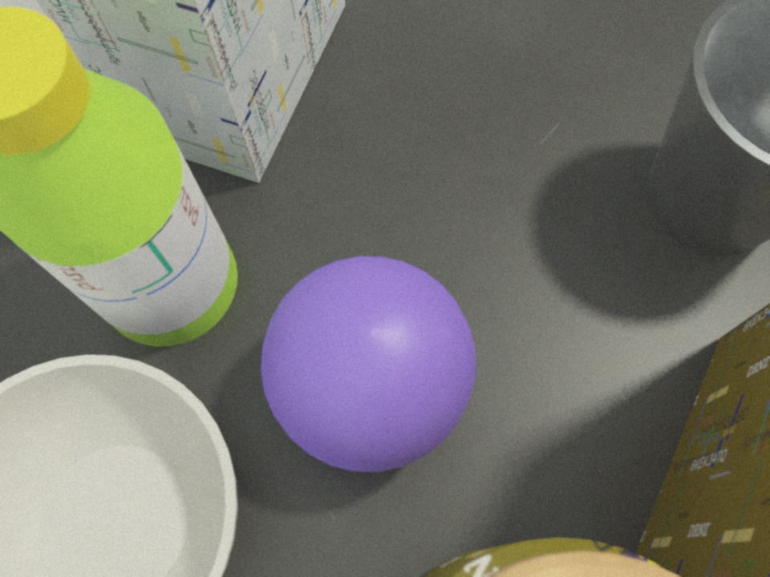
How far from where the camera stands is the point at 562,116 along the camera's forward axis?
0.975 ft

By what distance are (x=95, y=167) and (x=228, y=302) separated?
3.97 inches

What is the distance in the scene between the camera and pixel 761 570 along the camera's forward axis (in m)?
0.150

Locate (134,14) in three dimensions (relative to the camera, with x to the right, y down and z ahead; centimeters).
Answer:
(-7.3, -8.0, 21.1)

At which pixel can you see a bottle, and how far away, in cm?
[104, 191], 17.6 cm

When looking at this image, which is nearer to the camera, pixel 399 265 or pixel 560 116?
pixel 399 265

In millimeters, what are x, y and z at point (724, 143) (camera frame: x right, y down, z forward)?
(99, -42, 209)

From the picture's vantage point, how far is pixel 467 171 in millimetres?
288

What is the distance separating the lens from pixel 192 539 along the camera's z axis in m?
0.233

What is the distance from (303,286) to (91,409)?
0.089 meters

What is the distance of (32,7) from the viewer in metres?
0.316

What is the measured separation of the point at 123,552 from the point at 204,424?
0.193 feet

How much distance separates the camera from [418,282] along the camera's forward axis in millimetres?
209

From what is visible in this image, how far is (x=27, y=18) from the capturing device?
158mm

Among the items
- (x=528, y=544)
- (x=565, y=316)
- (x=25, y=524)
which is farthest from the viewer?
(x=565, y=316)

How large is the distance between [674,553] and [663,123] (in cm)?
17.3

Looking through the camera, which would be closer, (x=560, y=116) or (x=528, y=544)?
(x=528, y=544)

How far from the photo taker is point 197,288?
9.30 inches
